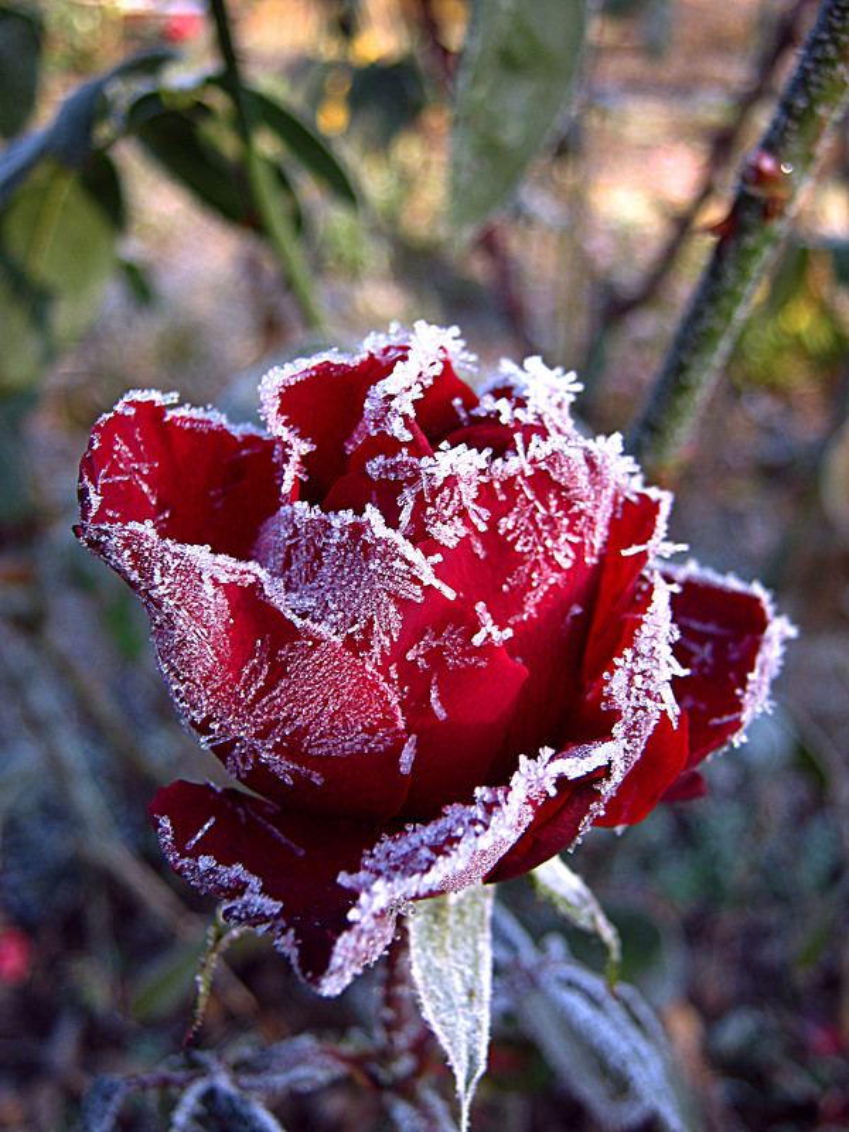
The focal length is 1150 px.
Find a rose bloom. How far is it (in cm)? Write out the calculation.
Position in the image: (411, 634)
Edge pixels: (82, 527), (739, 736)
Size in pixels = √((739 − 82)² + (736 − 527)²) = 689 px
Physical size ≈ 6.7 cm
Distance = focal length × physical size / size in pixels = 1150 × 6.7 / 689 = 11.2 cm
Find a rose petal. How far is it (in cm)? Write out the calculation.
Position in the image: (341, 863)
Edge pixels: (188, 880), (600, 761)
Size in pixels = √((600 − 188)² + (880 − 761)²) = 429 px
Physical size ≈ 3.9 cm
Distance = focal length × physical size / size in pixels = 1150 × 3.9 / 429 = 10.5 cm
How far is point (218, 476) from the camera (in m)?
0.118
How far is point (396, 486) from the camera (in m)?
0.110
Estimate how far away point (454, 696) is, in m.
0.111
